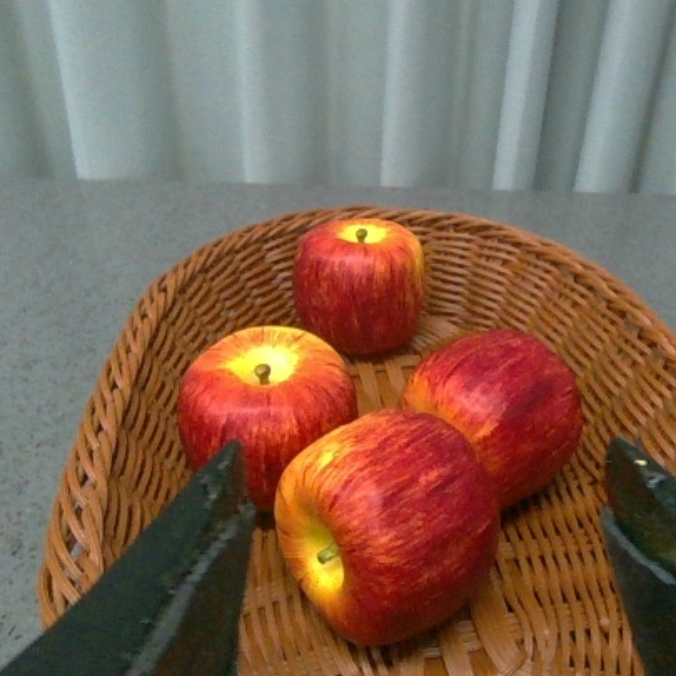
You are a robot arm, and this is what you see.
Aiming the end effector at the plain red apple located at (388, 514) requires, in the camera image, a move down.
Horizontally, the brown wicker basket located at (543, 633) is offset from the gripper to the right.
From the wrist cam's viewpoint, getting the tool on the brown wicker basket located at (543, 633) means going down.
The plain red apple located at (388, 514) sits 7.6 inches from the camera.
